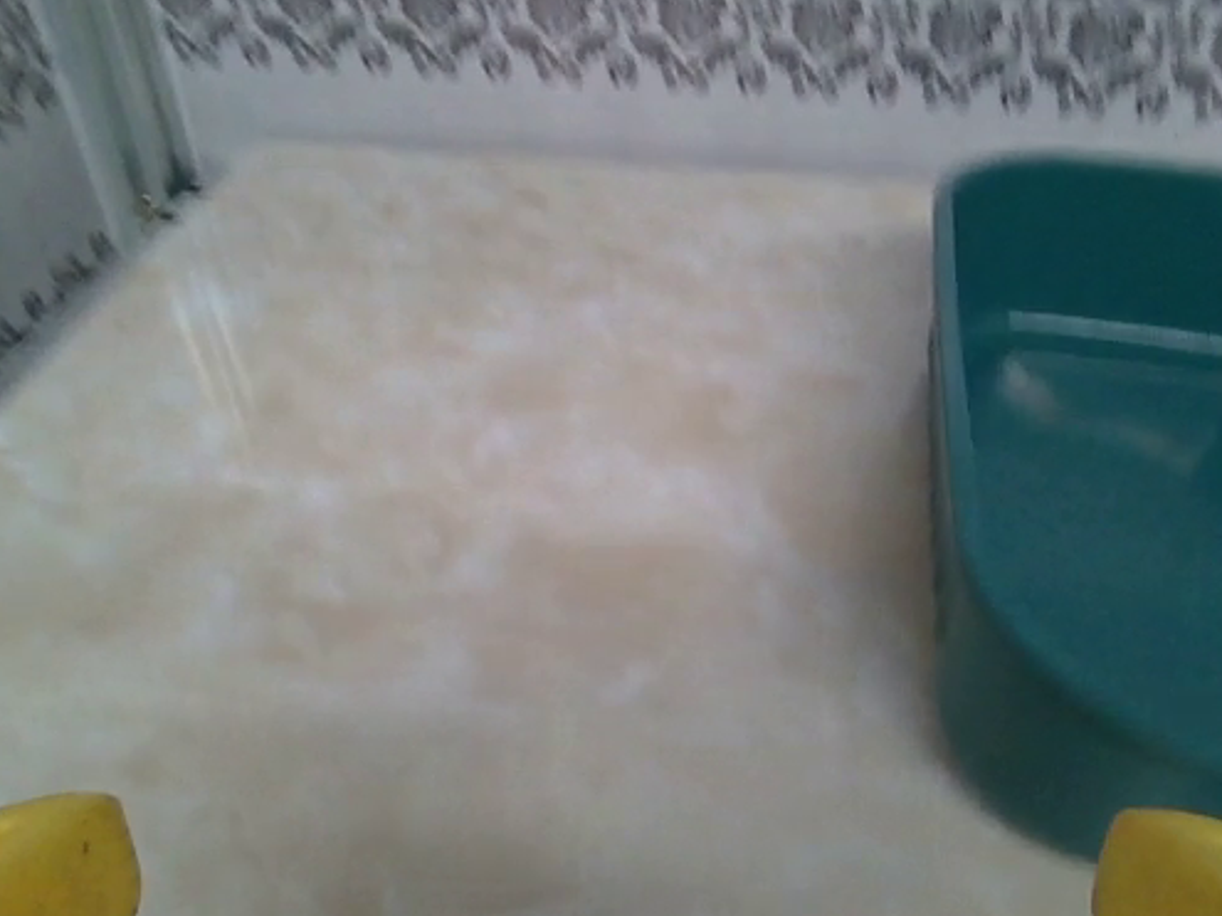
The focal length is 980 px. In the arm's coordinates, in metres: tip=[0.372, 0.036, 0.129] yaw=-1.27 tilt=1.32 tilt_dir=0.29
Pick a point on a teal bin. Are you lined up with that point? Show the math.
Teal bin: pixel (1166, 539)
Spot straight below the gripper: below the image
Gap right in the image ≈ 0.166 m
Gap up in the image ≈ 0.159 m
Image right, in the arm's axes = (cos(yaw), sin(yaw)) = (cos(-1.27), sin(-1.27)) = (0.296, -0.955)
Image up, in the arm's axes = (-sin(yaw), cos(yaw)) = (0.955, 0.296)
Move = gap right * image right + gap up * image up = 0.166 * (0.296, -0.955) + 0.159 * (0.955, 0.296) = (0.201, -0.111) m
Target = tip + move = (0.372, 0.036) + (0.201, -0.111) = (0.573, -0.075) m
Distance to move = sqrt(0.201^2 + (-0.111)^2) = 0.230 m
Lined up (within 0.02 m)? 0.230 >= 0.02, so no
